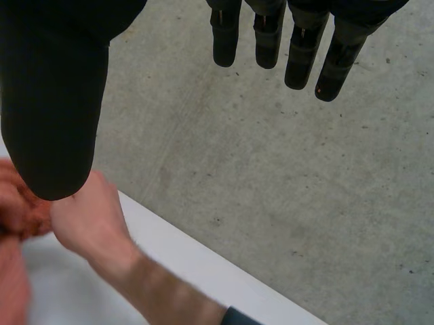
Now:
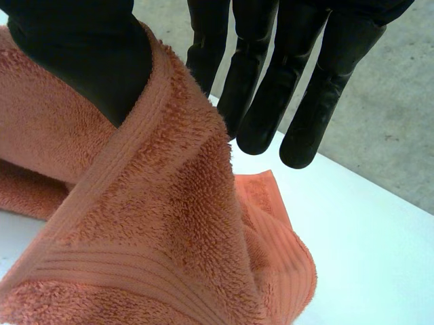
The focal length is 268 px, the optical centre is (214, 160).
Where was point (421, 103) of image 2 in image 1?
[317, 225]
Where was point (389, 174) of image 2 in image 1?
[298, 288]
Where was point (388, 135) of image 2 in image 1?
[294, 251]
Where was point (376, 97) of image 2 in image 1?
[281, 217]
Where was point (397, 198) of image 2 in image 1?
[305, 313]
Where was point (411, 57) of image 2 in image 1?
[306, 186]
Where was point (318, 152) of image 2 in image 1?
[234, 264]
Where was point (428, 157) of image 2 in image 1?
[327, 273]
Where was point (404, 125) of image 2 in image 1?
[306, 243]
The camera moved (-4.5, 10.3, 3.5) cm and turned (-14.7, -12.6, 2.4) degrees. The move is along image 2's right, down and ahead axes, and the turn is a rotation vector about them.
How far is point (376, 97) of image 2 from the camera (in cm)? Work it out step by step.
Match in image 1: (281, 217)
Lens distortion: small
Without the rotation = (281, 217) rotated by (14.7, 12.6, -2.4) degrees = (348, 145)
Parallax in y = 145 - 97 = 48 px
Pixels from centre = 145 - 160 = -15 px
Depth = (focal length · move down - pixels from centre · move ahead) / parallax = (268 · 10.3 - (-15) · 3.5) / 48 = (2760.4 - (-52.5)) / 48 = 2812.9 / 48 = 58.6 cm
